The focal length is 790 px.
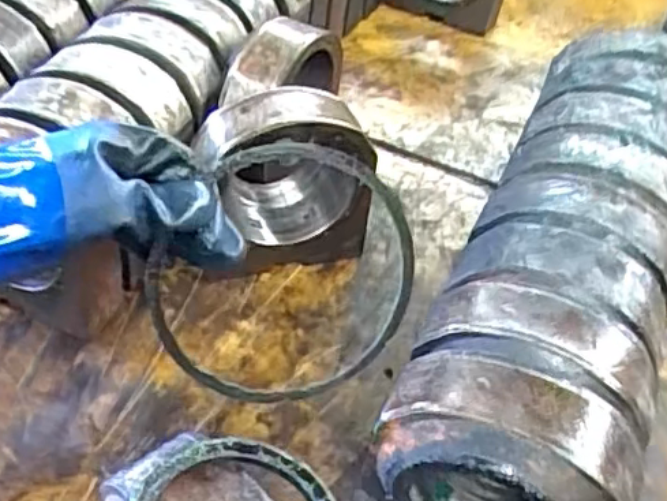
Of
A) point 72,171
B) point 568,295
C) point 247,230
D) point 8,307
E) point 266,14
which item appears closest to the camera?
point 72,171

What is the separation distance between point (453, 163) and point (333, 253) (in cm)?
30.3

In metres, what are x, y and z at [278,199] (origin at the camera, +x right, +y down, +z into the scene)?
(-0.078, -0.072, 1.120)

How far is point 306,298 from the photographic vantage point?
1059 millimetres

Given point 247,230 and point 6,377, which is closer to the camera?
point 6,377

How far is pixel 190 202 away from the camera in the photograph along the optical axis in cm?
45.5

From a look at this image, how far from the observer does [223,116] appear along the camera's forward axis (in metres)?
0.984

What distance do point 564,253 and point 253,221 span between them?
1.424 ft

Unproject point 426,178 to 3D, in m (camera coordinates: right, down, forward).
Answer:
(0.144, -0.113, 1.253)

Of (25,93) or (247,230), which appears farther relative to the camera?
(247,230)

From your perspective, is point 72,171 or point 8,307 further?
point 8,307

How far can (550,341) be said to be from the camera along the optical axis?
0.718 m

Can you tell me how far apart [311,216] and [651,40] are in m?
0.527

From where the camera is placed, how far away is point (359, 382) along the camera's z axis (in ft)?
3.110

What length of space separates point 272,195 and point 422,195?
0.802 ft

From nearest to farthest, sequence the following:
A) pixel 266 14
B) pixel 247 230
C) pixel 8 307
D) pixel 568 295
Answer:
pixel 568 295, pixel 8 307, pixel 247 230, pixel 266 14

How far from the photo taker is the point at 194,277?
1042 millimetres

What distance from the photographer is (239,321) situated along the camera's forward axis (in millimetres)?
1009

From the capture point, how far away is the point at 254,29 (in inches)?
44.16

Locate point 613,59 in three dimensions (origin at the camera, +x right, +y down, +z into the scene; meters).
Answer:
(0.378, -0.259, 1.107)

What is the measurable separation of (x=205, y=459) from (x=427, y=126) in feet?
2.905

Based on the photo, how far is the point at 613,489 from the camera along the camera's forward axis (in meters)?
0.647

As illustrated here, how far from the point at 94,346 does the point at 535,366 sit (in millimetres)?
533
